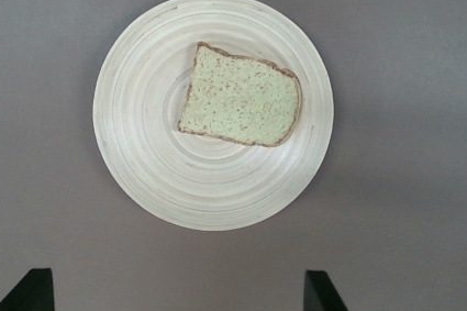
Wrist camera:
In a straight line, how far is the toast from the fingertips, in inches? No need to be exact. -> about 16 in
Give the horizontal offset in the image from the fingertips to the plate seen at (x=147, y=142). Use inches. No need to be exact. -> left by 3 in
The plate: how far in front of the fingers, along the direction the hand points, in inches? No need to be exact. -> about 16 in
